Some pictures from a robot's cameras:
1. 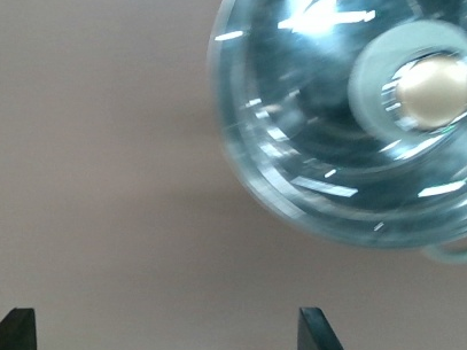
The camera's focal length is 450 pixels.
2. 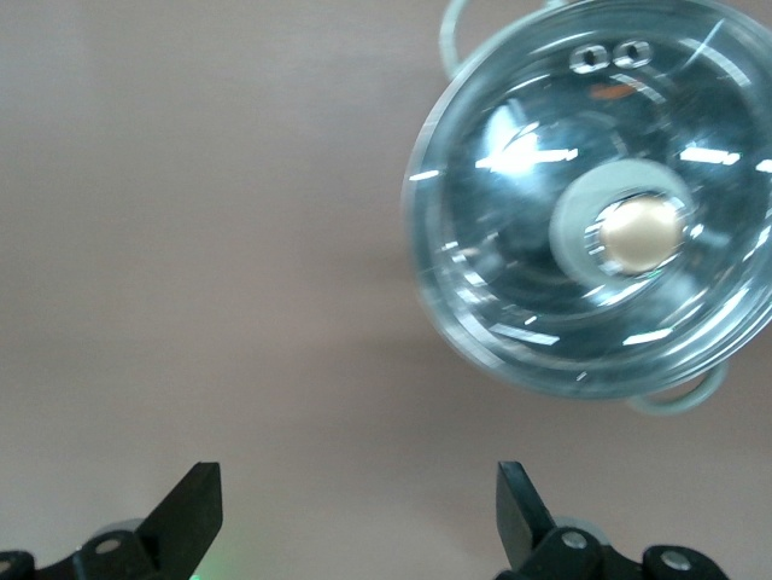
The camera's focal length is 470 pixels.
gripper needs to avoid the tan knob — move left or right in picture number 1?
left
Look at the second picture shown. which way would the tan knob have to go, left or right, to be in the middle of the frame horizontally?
left
